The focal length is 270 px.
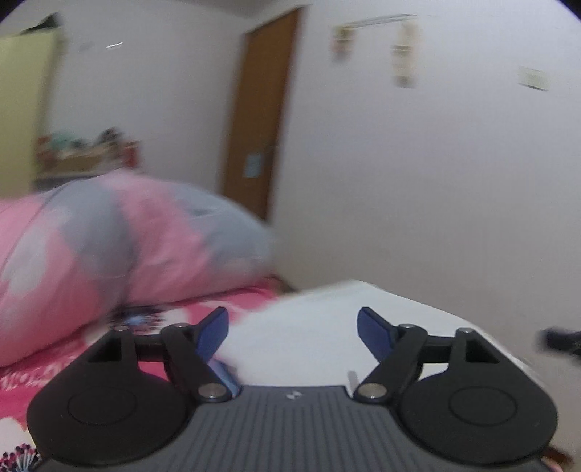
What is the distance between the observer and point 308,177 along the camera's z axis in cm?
154.9

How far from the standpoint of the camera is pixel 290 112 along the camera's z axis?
1592 mm

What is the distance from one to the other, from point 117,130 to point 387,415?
2.41m

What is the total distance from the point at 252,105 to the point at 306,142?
2.309 feet

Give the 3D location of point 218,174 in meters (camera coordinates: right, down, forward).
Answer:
(-0.694, -0.669, 2.412)

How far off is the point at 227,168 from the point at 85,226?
2.05 meters

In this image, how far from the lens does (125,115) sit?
1706 mm

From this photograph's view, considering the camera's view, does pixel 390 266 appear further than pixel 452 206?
Yes

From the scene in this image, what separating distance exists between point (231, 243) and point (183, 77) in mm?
2078

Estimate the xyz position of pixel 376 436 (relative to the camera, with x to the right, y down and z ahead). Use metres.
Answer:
(0.018, 0.040, 0.044)

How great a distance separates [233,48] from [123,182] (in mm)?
2322

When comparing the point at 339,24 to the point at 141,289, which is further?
the point at 339,24

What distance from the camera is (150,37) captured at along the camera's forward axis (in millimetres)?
1516

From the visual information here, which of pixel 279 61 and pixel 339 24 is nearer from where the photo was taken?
pixel 339 24

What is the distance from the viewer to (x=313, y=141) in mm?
1471

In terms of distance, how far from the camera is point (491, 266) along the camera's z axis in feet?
2.64

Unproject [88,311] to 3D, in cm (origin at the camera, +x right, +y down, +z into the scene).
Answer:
(-35.4, 11.4, 36.1)

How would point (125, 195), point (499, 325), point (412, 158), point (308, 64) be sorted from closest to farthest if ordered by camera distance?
point (125, 195) < point (499, 325) < point (412, 158) < point (308, 64)

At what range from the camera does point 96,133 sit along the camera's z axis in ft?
5.25

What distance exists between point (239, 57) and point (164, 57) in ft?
2.30

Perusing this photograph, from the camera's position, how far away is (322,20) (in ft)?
4.07

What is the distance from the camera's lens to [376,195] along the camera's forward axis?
1200 mm

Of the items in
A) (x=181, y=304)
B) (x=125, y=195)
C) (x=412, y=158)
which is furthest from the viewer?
(x=412, y=158)
